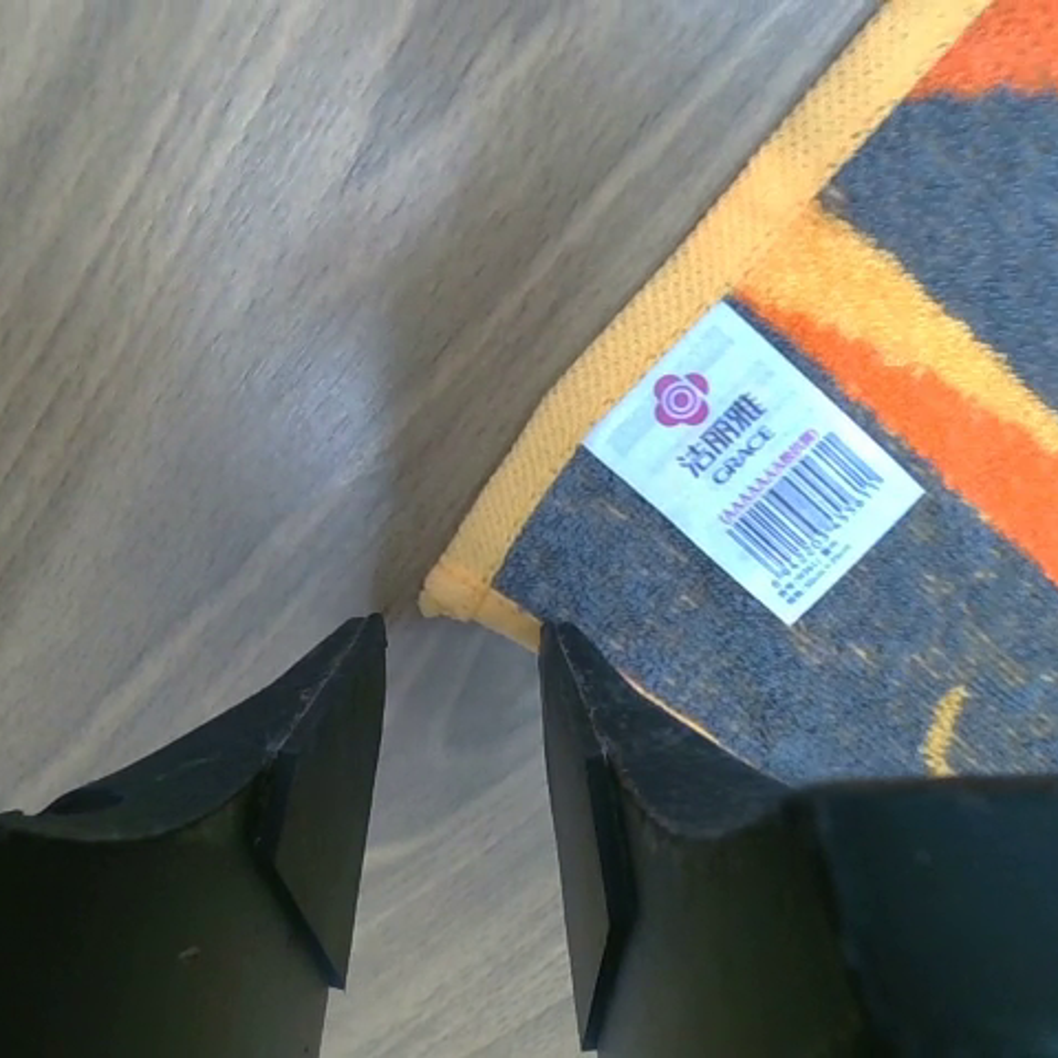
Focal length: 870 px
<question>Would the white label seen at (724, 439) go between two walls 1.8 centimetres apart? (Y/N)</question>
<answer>N</answer>
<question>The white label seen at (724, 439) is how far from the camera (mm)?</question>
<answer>139</answer>
